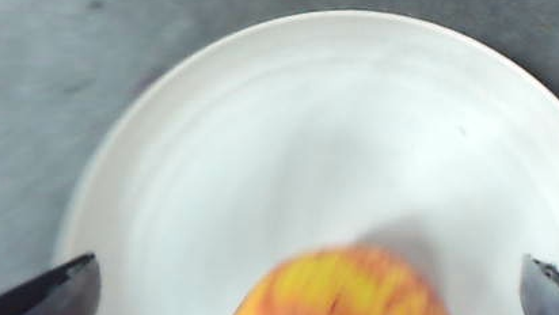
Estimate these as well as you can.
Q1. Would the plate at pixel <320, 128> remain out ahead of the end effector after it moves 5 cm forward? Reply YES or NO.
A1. YES

